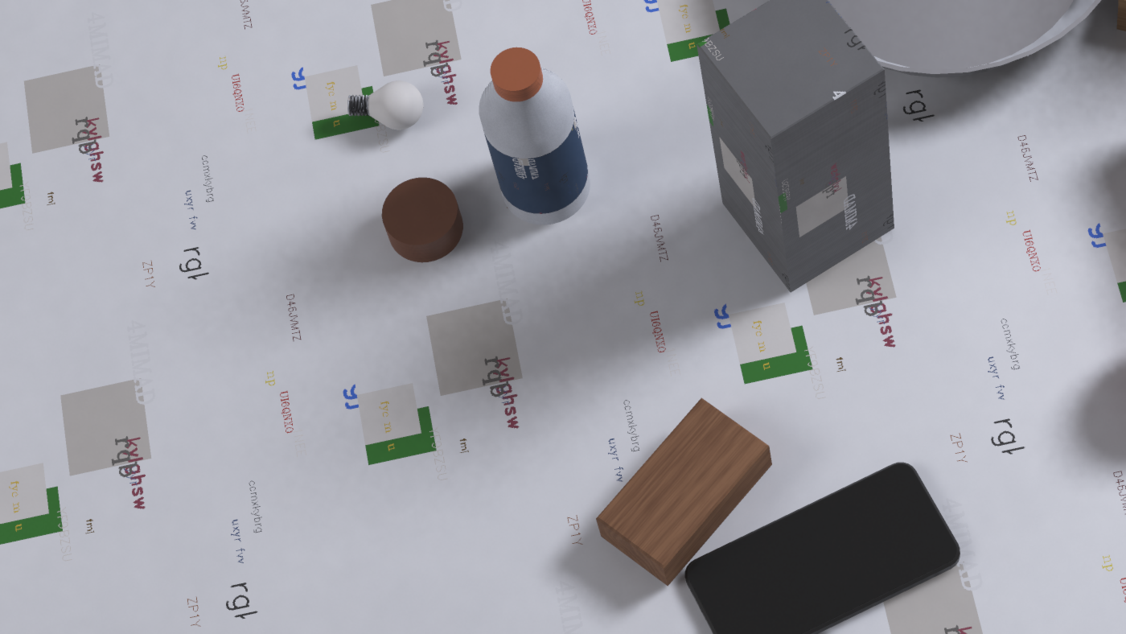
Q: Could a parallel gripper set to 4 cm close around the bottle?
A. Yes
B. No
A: B.
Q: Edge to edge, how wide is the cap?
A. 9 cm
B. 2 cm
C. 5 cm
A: C.
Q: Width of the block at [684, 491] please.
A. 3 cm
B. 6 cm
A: B.
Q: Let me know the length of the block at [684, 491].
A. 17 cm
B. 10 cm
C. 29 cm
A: B.
